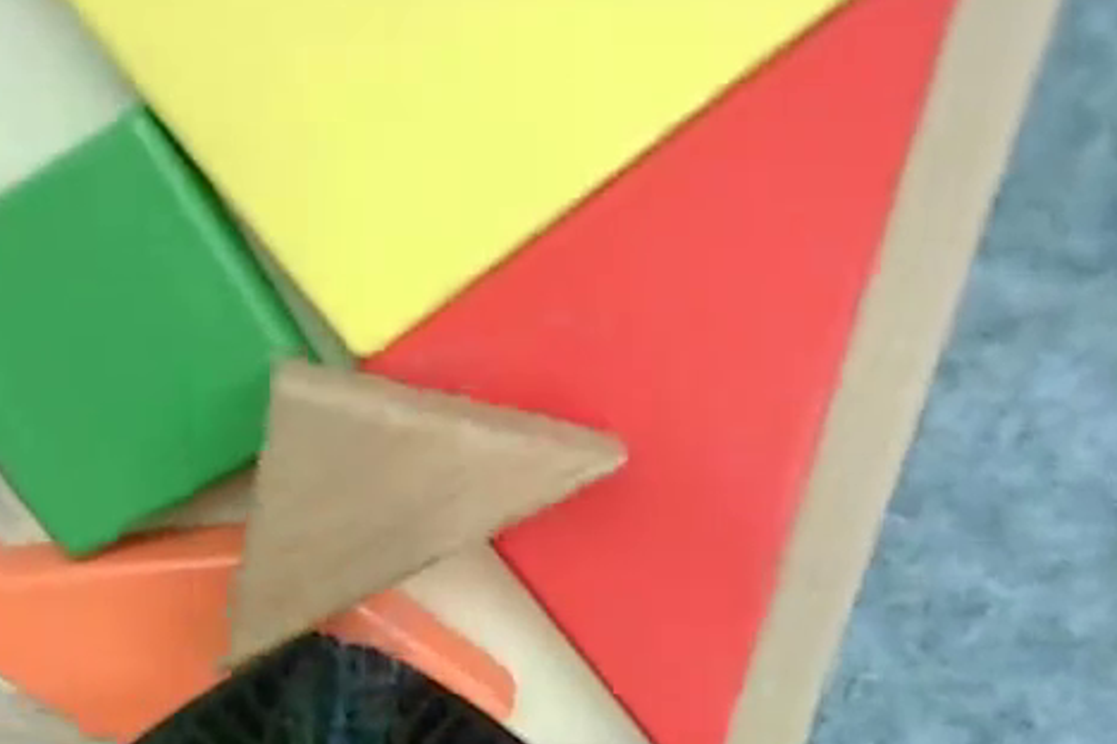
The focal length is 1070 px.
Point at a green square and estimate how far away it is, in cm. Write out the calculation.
Location: (77, 335)
Opposite edges: (0, 194), (197, 490)
Span in pixels = √((197 − 0)² + (490 − 194)²) = 356 px
Real span ≈ 3.5 cm
Depth = focal length × real span ÷ span in pixels = 1070 × 3.5 ÷ 356 = 10.5 cm
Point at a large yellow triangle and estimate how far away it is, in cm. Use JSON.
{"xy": [433, 63], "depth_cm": 9.8}
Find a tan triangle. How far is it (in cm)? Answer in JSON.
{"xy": [385, 490], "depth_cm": 10.0}
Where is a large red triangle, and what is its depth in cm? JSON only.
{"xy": [745, 416], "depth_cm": 11.2}
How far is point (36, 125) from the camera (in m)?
0.107
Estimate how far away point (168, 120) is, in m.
0.100
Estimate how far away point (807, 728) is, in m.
0.129
